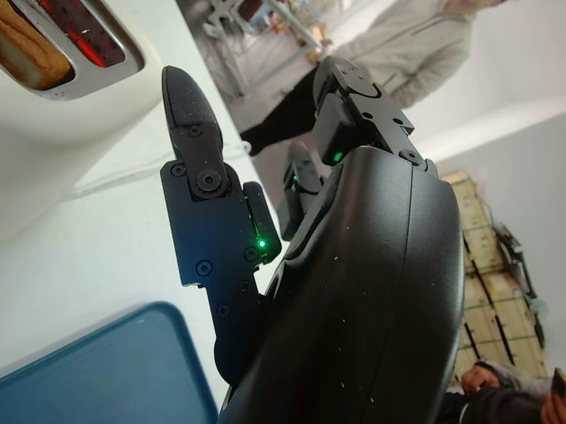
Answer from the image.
<question>Where along the depth axis is the spot at pixel <65, 155>, counting from the camera? Use metres. Format: JSON</question>
<answer>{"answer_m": 0.13}</answer>
<question>Where along the depth axis is the spot at pixel <124, 359>, counting from the camera? Use metres. Format: JSON</question>
<answer>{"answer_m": 0.23}</answer>
<question>Where along the depth axis is the spot at pixel <483, 354>, counting from the camera? Use metres. Format: JSON</question>
<answer>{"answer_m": 2.51}</answer>
